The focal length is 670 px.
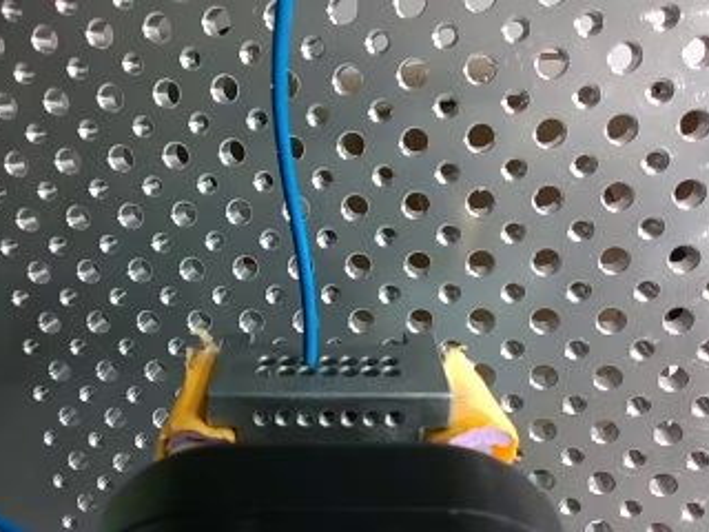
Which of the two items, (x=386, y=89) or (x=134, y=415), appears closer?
(x=386, y=89)

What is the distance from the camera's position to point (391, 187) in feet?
0.71

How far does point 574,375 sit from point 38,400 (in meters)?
0.20

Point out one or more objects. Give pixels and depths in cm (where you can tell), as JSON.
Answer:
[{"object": "dark connector", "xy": [329, 389], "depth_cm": 10.9}, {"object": "blue cable", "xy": [293, 200]}]

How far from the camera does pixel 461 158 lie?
212 millimetres

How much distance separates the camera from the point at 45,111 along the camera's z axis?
0.739ft

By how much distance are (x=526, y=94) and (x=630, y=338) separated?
0.09 m

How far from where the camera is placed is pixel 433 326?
0.23m

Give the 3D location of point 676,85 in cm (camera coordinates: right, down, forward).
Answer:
(9.2, -5.2, 19.9)

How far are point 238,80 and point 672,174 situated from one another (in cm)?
13.5

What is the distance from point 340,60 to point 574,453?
15.6 cm

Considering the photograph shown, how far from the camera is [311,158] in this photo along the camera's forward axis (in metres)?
0.22

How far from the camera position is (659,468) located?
23.3 cm

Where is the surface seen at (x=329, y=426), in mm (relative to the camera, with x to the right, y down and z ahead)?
(-4, 27, 110)

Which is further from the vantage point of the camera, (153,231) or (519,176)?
(153,231)

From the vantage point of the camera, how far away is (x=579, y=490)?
239mm

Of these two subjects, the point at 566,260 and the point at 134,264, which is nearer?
the point at 566,260

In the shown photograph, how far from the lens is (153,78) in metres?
0.22
